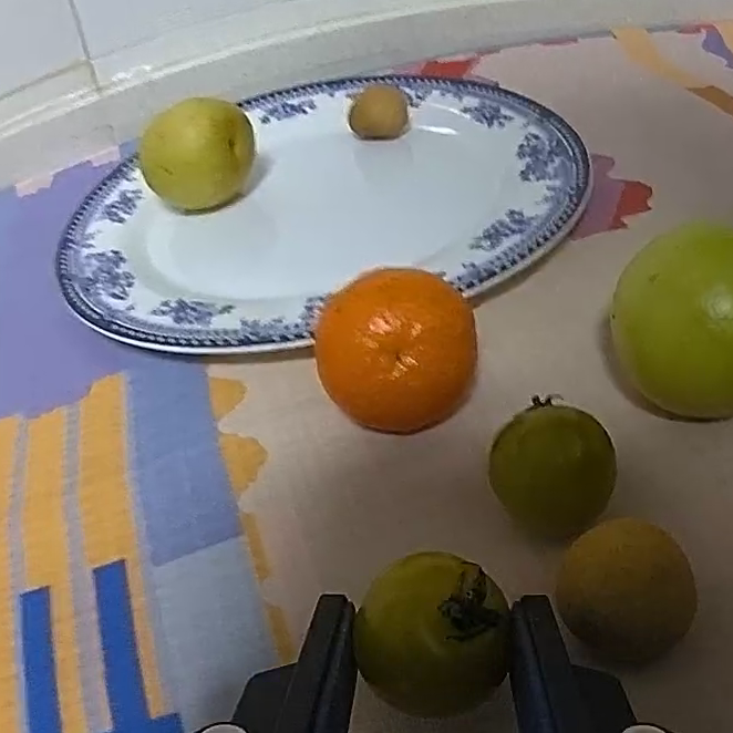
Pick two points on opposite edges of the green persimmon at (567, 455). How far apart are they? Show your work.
Real span ≈ 2.9 cm
Endpoints: (507, 515), (601, 422)
Span in pixels = √((601 − 507)² + (515 − 422)²) = 132 px
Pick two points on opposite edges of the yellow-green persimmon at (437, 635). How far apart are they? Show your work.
Real span ≈ 2.4 cm
Endpoints: (355, 635), (509, 635)
Span in pixels = 509 − 355 = 154 px
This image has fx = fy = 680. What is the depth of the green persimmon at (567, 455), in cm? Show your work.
Depth = focal length × real span / span in pixels = 680 × 2.9 / 132 = 14.9 cm
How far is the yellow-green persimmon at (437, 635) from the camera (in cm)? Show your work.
Depth = focal length × real span / span in pixels = 680 × 2.4 / 154 = 10.6 cm
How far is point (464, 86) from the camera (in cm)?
30.5
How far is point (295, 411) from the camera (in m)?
0.185
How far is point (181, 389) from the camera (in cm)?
19.7
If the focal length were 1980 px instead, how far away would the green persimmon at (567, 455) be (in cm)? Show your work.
Depth = focal length × real span / span in pixels = 1980 × 2.9 / 132 = 43.5 cm
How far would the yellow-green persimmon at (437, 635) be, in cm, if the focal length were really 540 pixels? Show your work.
Depth = focal length × real span / span in pixels = 540 × 2.4 / 154 = 8.4 cm
